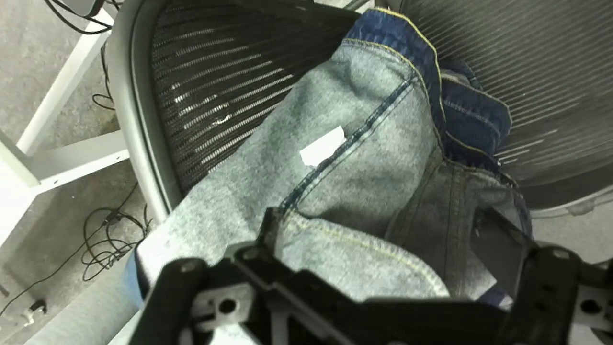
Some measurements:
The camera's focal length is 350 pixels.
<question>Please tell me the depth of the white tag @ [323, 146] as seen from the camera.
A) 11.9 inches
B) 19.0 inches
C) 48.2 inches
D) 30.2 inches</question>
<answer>A) 11.9 inches</answer>
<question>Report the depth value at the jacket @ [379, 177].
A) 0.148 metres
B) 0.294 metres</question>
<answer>B) 0.294 metres</answer>
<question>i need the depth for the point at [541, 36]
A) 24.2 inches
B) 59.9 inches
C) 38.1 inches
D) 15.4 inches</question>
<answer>A) 24.2 inches</answer>
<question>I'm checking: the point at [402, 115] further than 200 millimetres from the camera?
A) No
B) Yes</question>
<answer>B) Yes</answer>
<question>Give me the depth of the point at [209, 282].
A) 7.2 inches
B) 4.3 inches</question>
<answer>B) 4.3 inches</answer>
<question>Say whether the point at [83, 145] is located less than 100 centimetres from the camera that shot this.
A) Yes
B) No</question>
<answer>A) Yes</answer>
